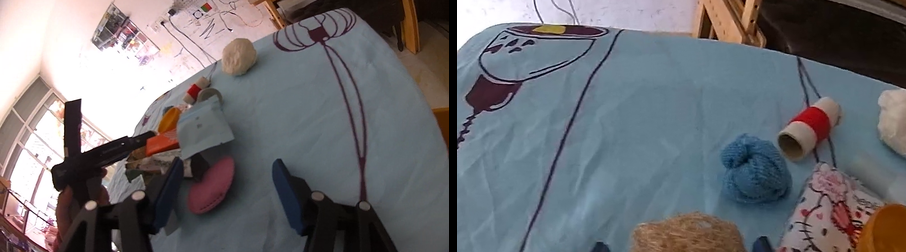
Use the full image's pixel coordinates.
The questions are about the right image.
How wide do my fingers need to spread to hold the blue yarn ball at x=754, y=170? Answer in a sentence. The width across the blue yarn ball at x=754, y=170 works out to 32 mm.
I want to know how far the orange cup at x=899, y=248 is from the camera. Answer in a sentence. The range from the camera to the orange cup at x=899, y=248 is 116 mm.
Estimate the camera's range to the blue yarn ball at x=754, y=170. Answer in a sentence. The blue yarn ball at x=754, y=170 appears at a camera distance of 148 mm.
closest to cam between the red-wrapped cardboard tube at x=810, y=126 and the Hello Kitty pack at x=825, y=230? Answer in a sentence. Of the two, the red-wrapped cardboard tube at x=810, y=126 and the Hello Kitty pack at x=825, y=230, the one nearest the camera is the Hello Kitty pack.
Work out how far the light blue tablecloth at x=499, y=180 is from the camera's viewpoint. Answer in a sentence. In camera coordinates, the light blue tablecloth at x=499, y=180 has a depth of 154 mm.
